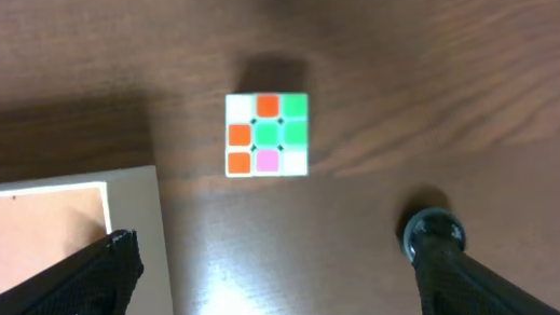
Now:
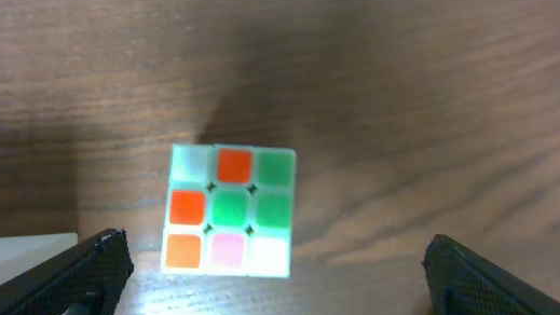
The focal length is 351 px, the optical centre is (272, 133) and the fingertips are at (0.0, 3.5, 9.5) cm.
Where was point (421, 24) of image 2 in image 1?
out of view
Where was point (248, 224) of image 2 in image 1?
[279, 144]
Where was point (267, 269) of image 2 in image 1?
[294, 171]
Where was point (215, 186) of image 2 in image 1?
[256, 120]
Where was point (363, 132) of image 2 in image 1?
[355, 80]
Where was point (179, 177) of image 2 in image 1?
[232, 116]
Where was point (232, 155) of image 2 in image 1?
[266, 99]
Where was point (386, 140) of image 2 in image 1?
[372, 85]
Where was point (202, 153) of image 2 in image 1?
[246, 99]
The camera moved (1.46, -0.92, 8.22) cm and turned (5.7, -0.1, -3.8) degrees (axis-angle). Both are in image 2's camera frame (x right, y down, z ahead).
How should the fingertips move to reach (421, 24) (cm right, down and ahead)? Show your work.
In image 1: out of view, so can't triangulate
Depth ≈ 23.2 cm
Right of the camera = (x - centre x) · depth / focal length = (421 - 272) · 23.2 / 351 = 9.8 cm
Down from the camera = (y - centre y) · depth / focal length = (24 - 133) · 23.2 / 351 = -7.2 cm
Offset = (right, down, depth) - fingertips = (9.8, -7.2, 23.2) - (0.0, 3.5, 9.5) = (9.8, -10.7, 13.7) cm
If I closed now, would that point be between the fingertips? no
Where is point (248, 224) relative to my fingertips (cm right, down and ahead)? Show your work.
In image 1: (279, 144)
Lens distortion: small
With the camera's turn undone = (279, 144) rotated by (-5.7, 0.1, 3.8) degrees = (278, 180)
Shift in y = 180 - 224 = -44 px
Pixels from centre = 180 - 133 = 47 px
Depth = (focal length · move down - pixels from centre · move ahead) / shift = (351 · (-0.92) - 47 · 8.22) / (-44) = (-322.92 - 386.34) / (-44) = -709.26 / (-44) = 16.1 cm
Right of the camera = (x - centre x) · depth / focal length = (248 - 272) · 16.1 / 351 = -1.1 cm
Down from the camera = (y - centre y) · depth / focal length = (224 - 133) · 16.1 / 351 = 4.2 cm
Offset = (right, down, depth) - fingertips = (-1.1, 4.2, 16.1) - (0.0, 3.5, 9.5) = (-1.1, 0.7, 6.6) cm
If I closed now, would that point be between the fingertips? no
